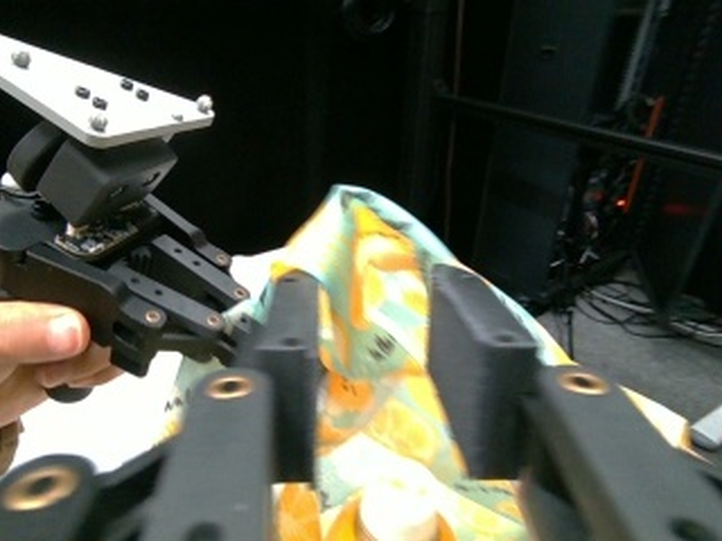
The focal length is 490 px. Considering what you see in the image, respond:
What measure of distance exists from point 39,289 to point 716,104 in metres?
1.75

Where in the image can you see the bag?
(386, 240)

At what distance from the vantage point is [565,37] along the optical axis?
1.37 metres

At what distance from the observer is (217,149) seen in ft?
4.34

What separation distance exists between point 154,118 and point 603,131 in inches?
45.59

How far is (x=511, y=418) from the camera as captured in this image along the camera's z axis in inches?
3.03

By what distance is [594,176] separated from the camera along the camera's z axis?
1830mm

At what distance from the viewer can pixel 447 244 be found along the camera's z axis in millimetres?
1734

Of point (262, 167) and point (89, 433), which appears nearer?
point (89, 433)

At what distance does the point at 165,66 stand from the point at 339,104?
519 millimetres

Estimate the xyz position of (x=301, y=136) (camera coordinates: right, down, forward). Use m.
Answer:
(-0.180, -0.400, 1.454)

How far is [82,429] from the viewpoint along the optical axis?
412mm

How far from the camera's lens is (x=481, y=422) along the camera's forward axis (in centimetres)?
7.7

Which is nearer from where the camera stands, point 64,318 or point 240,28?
point 64,318

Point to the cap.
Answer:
(398, 510)

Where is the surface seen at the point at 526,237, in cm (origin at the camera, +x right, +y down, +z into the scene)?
(55.4, -11.0, 168.0)

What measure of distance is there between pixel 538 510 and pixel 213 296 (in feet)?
0.51

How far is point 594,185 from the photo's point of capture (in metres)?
1.84

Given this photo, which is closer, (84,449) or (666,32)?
(84,449)
